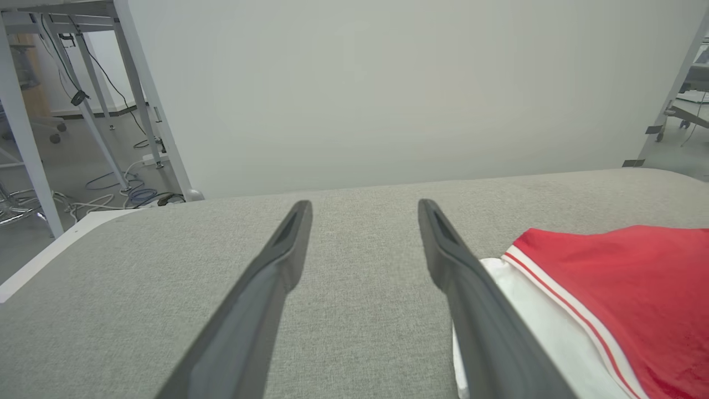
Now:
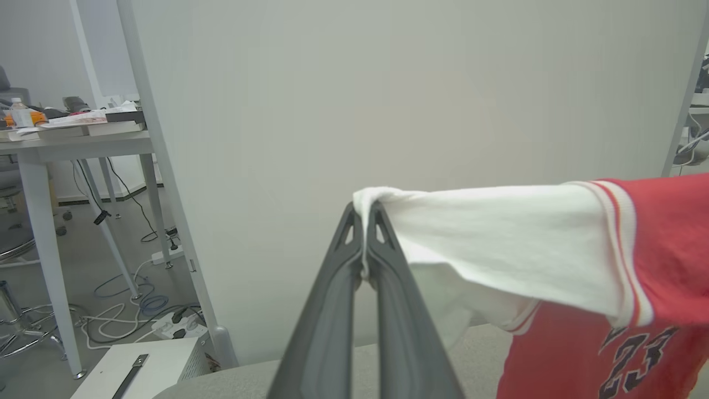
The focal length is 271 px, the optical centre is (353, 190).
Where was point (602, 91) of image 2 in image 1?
out of view
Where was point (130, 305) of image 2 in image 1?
[119, 195]
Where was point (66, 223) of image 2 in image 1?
[60, 132]
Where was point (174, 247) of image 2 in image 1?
[164, 150]
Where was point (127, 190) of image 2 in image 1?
[125, 104]
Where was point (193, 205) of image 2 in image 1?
[150, 37]
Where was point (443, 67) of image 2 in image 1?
out of view
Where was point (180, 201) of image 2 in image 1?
[136, 31]
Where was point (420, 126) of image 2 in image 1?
out of view
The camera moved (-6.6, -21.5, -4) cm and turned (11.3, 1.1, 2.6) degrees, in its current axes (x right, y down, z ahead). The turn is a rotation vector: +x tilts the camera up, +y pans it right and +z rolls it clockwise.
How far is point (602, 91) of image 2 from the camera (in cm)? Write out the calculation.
Same point in image 1: out of view, so can't triangulate
Depth by eye: about 57.3 cm
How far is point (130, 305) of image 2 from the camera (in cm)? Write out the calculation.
Same point in image 1: (119, 195)
Lens distortion: too large to triangulate
Depth by eye: about 117.3 cm
